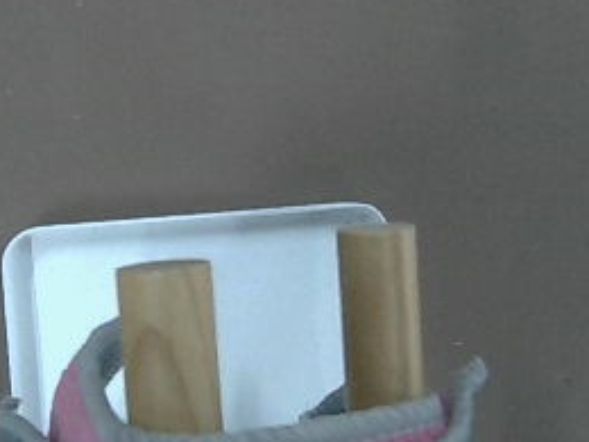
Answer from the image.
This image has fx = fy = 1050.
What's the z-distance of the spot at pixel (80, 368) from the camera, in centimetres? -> Approx. 18 cm.
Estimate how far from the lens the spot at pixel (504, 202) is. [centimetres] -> Approx. 31 cm.
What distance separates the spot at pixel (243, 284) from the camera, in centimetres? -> Approx. 29 cm.
